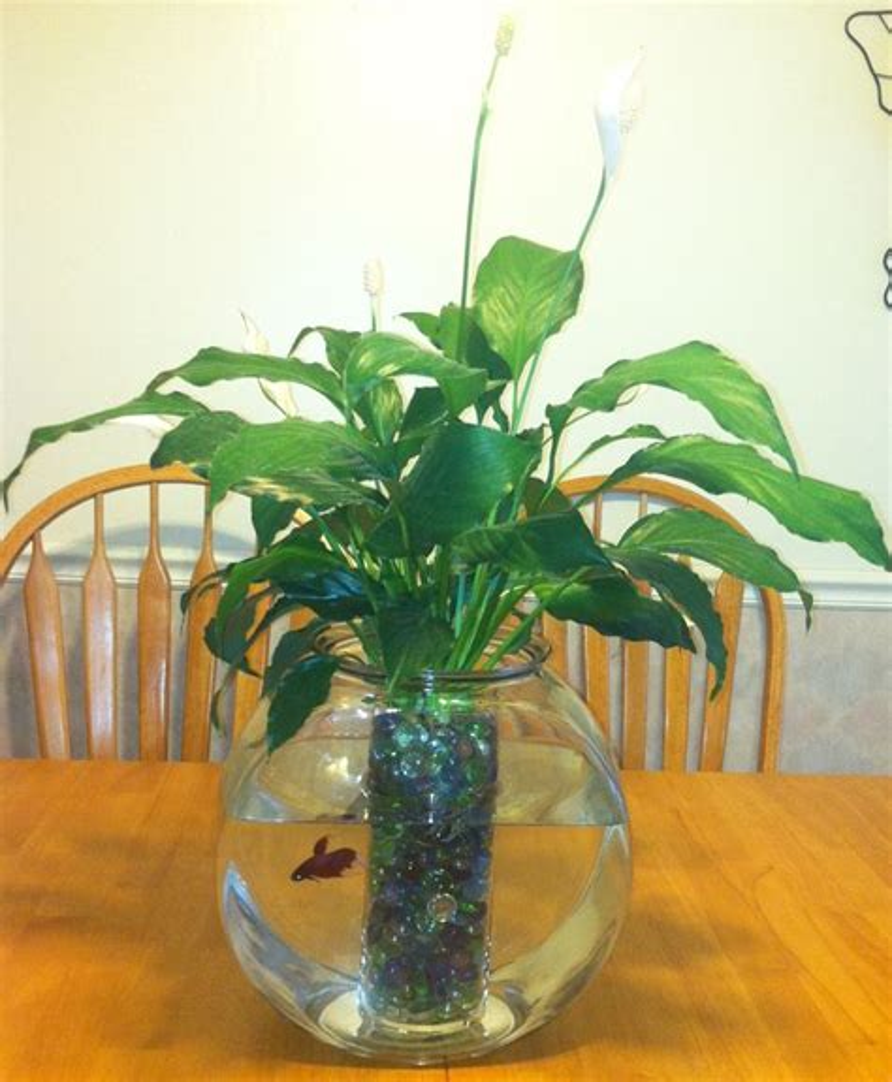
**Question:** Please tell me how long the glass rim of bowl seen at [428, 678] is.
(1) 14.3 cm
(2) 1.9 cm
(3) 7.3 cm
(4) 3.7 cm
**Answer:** (1) 14.3 cm

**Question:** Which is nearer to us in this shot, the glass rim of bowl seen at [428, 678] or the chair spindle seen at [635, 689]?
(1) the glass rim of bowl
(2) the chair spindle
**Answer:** (1) the glass rim of bowl

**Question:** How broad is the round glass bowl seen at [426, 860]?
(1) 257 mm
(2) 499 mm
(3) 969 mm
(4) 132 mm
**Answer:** (1) 257 mm

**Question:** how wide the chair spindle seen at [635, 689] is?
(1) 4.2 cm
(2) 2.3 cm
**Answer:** (2) 2.3 cm

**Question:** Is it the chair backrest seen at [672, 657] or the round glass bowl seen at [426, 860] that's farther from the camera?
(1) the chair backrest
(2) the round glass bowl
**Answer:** (1) the chair backrest

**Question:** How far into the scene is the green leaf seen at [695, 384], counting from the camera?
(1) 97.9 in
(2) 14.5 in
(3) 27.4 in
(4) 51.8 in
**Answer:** (4) 51.8 in

